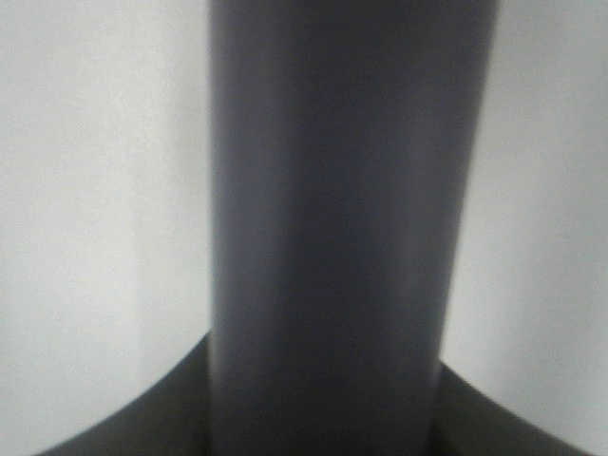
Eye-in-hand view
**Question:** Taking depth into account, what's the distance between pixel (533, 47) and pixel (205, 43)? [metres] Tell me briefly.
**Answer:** The distance of pixel (533, 47) from pixel (205, 43) is about 0.111 m.

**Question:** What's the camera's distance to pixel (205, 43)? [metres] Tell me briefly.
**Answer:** The distance from the camera to pixel (205, 43) is 0.159 m.

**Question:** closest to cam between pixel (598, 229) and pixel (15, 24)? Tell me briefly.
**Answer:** Comparing pixel (598, 229) with pixel (15, 24), the nearer to the camera is pixel (15, 24).

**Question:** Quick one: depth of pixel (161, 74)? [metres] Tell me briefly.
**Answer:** The camera sees pixel (161, 74) at a depth of 0.162 m.

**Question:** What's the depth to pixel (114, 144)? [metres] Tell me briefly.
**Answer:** From where the picture was taken, pixel (114, 144) is about 0.171 m away.

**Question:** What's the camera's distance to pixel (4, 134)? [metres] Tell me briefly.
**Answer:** Along the camera's viewing axis, pixel (4, 134) is 0.168 m out.

